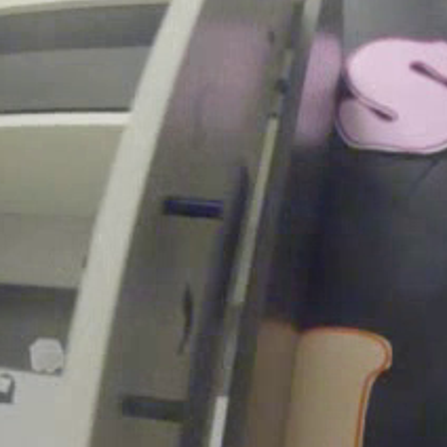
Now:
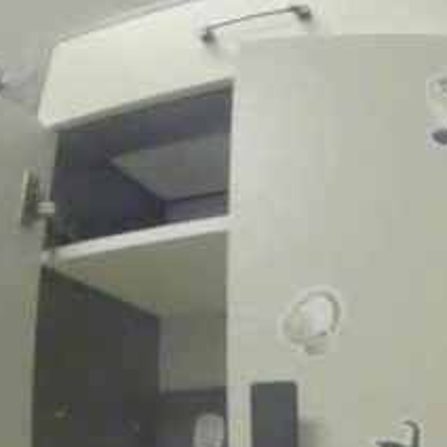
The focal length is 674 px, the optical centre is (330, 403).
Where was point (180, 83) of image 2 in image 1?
[9, 3]
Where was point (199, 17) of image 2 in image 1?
out of view
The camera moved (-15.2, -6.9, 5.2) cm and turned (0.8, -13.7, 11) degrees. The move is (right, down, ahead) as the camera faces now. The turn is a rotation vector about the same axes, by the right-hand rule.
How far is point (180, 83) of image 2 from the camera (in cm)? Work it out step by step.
Same point in image 1: (9, 3)
Lens distortion: too large to triangulate
Estimated depth ~ 58.2 cm
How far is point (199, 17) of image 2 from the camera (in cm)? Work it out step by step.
Same point in image 1: out of view, so can't triangulate
Estimated depth ~ 58.9 cm
